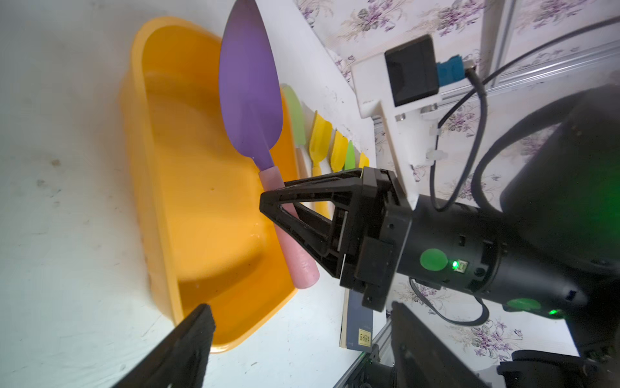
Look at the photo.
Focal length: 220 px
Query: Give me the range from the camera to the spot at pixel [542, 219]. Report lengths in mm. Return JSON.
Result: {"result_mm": 107}
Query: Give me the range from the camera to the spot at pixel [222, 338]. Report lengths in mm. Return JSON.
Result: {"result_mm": 175}
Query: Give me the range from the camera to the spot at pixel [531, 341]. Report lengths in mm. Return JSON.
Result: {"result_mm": 635}
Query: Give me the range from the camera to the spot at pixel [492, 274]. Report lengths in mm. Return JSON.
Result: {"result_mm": 125}
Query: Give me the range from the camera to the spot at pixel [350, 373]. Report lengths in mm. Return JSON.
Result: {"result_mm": 483}
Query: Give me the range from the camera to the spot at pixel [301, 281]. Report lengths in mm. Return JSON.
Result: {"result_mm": 180}
